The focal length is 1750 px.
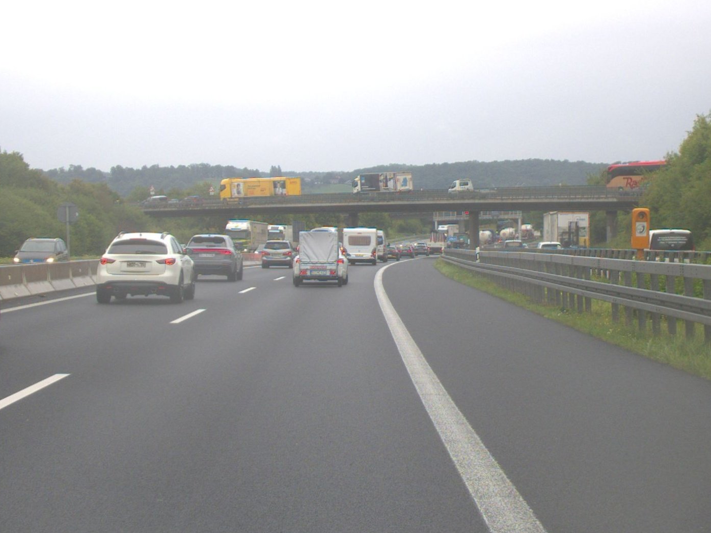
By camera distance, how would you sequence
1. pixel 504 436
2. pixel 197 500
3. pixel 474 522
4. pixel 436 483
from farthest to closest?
pixel 504 436 > pixel 436 483 > pixel 197 500 > pixel 474 522

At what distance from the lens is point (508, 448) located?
12556 mm

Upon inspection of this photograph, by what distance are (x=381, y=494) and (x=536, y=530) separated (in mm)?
1404

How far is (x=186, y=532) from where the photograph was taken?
9024 millimetres

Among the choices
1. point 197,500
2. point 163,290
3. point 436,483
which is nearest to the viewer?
point 197,500

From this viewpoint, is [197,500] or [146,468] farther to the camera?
[146,468]

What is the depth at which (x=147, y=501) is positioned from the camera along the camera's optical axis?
33.1 feet

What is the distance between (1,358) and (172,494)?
1170cm

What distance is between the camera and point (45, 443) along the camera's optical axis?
12.6 metres

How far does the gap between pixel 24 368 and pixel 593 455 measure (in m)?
9.14

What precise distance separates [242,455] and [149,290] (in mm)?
27302

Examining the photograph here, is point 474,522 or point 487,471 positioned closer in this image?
point 474,522

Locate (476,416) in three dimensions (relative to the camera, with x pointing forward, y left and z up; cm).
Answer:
(1511, -105, -129)

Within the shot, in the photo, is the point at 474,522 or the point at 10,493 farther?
the point at 10,493

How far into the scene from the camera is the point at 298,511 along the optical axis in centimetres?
966

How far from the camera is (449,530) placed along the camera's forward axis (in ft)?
30.0

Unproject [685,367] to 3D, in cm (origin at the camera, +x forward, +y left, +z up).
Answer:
(2142, -405, -123)

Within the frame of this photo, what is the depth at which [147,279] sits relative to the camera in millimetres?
39027

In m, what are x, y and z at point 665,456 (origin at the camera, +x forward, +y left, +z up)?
(12.42, -2.20, -1.34)

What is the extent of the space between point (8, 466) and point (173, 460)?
1.12 metres

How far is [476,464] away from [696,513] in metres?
2.21

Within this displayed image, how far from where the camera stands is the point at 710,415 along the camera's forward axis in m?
15.5

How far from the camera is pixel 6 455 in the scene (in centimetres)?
1209
